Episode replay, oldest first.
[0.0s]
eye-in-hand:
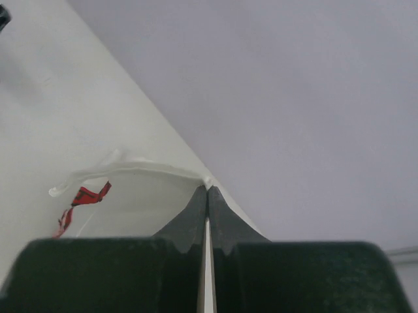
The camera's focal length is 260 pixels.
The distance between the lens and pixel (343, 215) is 642 millimetres.
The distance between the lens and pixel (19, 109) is 553 millimetres.
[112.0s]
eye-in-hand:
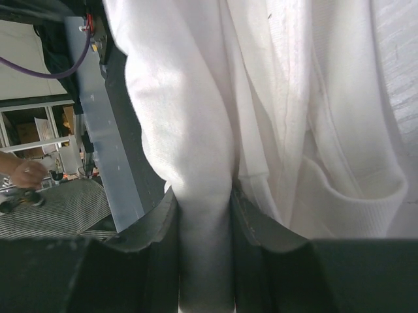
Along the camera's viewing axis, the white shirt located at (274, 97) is 139 millimetres out.
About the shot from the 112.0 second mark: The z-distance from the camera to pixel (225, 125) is 130 millimetres.
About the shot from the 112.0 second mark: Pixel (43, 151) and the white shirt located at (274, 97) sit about 2782 millimetres from each other.
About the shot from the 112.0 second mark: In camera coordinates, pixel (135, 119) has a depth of 332 millimetres.
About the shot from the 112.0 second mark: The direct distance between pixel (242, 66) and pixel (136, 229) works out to 107 millimetres.
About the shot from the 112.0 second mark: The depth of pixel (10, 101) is 2248 millimetres.
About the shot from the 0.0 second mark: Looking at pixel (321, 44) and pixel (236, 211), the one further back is pixel (236, 211).
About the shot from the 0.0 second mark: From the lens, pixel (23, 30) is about 635 millimetres away.
